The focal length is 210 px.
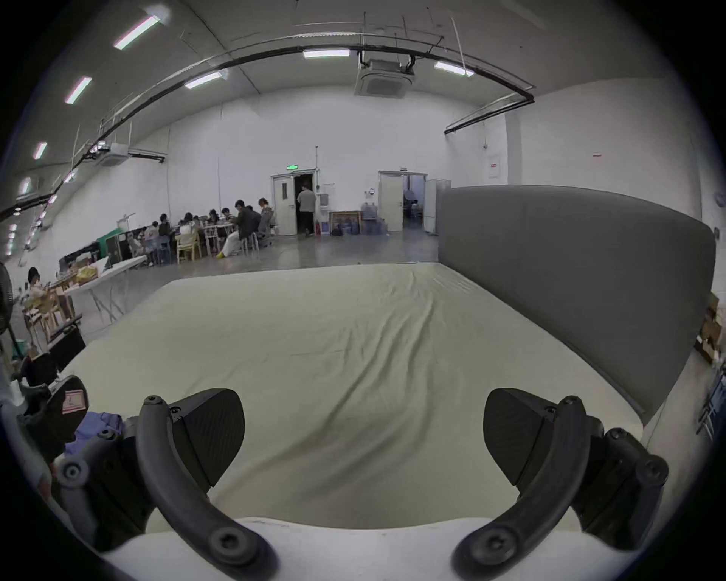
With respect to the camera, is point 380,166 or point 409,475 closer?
point 409,475

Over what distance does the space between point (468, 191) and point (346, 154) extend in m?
6.620

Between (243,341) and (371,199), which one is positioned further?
(371,199)

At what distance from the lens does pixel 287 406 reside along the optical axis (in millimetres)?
389

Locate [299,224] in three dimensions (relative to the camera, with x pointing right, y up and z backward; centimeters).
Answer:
(-220.1, 230.2, -707.6)

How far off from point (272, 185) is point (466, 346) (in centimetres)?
746.0

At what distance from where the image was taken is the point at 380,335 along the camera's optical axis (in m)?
0.637

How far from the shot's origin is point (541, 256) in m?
0.584

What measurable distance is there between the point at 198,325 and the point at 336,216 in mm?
6355

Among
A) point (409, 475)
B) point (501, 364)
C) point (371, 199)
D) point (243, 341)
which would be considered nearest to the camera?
point (409, 475)

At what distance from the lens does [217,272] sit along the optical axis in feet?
10.672

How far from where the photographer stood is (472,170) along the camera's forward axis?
6.793 m

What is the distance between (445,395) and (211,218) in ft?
23.106

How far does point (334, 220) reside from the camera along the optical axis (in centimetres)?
653.7

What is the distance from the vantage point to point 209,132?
4887 mm

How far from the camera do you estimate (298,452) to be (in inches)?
11.49

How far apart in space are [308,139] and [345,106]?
1740mm

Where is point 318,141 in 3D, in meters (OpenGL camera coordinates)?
(-1.433, 4.870, -5.851)

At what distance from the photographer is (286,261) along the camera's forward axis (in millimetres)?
3892

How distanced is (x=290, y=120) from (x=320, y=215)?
140.51 inches

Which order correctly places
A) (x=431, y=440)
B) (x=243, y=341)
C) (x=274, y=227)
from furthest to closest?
1. (x=274, y=227)
2. (x=243, y=341)
3. (x=431, y=440)

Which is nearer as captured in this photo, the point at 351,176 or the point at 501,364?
the point at 501,364

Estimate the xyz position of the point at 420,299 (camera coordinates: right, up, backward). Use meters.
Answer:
(0.239, -0.035, -0.870)
